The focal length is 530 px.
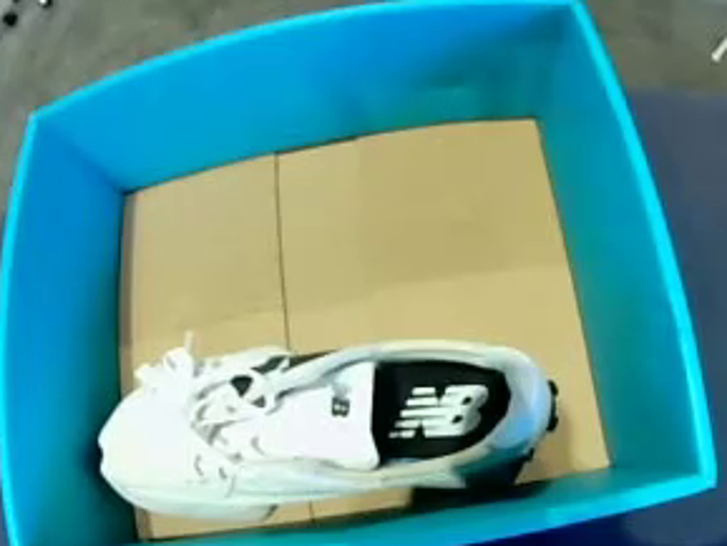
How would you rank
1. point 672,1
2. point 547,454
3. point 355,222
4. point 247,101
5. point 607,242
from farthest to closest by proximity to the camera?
point 672,1
point 355,222
point 247,101
point 547,454
point 607,242

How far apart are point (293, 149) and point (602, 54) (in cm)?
24.8

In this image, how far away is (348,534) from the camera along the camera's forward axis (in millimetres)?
230

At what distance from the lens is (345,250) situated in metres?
0.395

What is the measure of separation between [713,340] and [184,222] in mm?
430

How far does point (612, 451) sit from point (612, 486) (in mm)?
107

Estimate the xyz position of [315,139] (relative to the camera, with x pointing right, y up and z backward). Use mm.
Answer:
(-41, 109, -422)

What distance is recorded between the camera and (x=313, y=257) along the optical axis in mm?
396

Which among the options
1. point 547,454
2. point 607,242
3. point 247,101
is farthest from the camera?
point 247,101

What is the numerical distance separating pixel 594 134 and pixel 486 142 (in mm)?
126

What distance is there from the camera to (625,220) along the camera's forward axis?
26.6 centimetres

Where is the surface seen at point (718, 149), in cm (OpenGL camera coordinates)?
(30.8, 13.2, -39.8)

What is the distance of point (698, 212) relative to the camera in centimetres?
37.9

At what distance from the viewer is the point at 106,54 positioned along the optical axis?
1641 mm

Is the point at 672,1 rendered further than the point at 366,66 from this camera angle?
Yes

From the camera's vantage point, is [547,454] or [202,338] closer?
[547,454]

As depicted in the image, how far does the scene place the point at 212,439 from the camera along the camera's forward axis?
273mm

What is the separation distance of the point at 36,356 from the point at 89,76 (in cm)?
171.6

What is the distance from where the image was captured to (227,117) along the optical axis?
0.377 m

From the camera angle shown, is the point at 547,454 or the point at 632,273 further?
the point at 547,454

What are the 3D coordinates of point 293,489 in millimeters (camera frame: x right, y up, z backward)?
(-41, -112, -265)

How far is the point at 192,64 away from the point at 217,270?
15.9cm

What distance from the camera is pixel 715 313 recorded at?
1.143 ft
